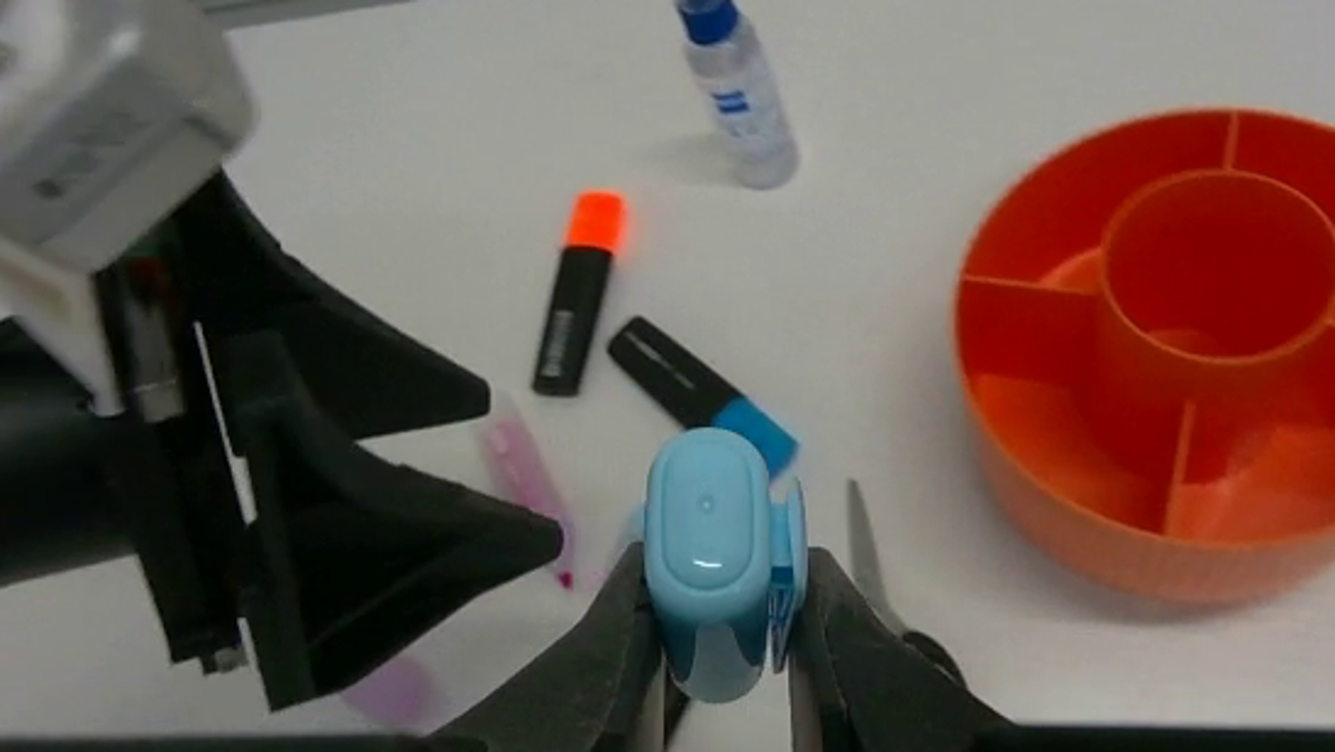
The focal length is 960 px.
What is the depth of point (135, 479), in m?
0.188
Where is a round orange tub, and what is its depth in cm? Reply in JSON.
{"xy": [1231, 316], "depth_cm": 30.2}
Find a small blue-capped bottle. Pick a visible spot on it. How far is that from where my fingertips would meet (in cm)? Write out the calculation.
Where the fingertips would meet: pixel (729, 571), depth ≈ 14.9 cm
Small blue-capped bottle: pixel (726, 59), depth ≈ 39.1 cm
Forward = object depth - fingertip depth = 39.1 - 14.9 = 24.2 cm
Right of the fingertips ≈ -0.5 cm
Down from the fingertips ≈ -17.0 cm
Straight-line distance = sqrt(forward^2 + right^2 + down^2) = sqrt(24.2^2 + (-0.5)^2 + (-17.0)^2) = 29.6 cm
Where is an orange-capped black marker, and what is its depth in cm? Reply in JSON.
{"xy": [596, 228], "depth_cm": 46.5}
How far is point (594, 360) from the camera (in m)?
0.449
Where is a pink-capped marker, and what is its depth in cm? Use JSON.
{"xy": [511, 450], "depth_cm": 43.1}
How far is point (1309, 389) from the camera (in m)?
0.300
